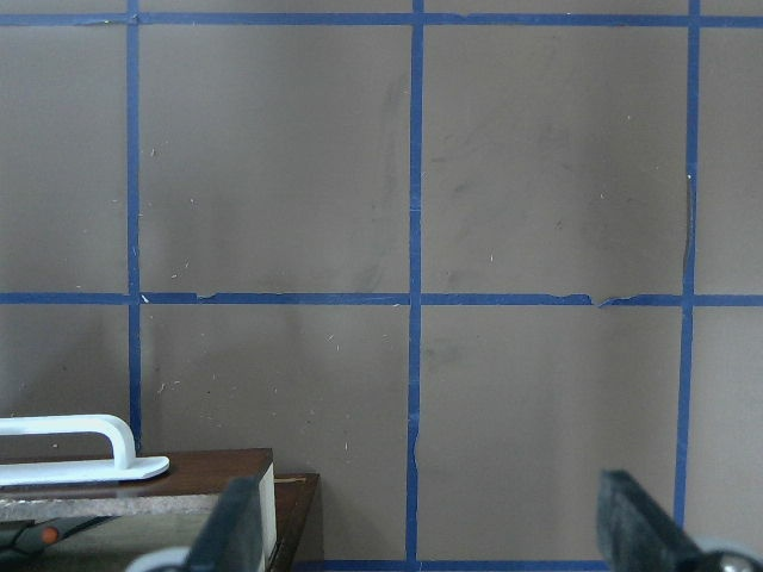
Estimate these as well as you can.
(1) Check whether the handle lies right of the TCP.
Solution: No
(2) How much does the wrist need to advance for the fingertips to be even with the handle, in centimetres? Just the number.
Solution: 19.4
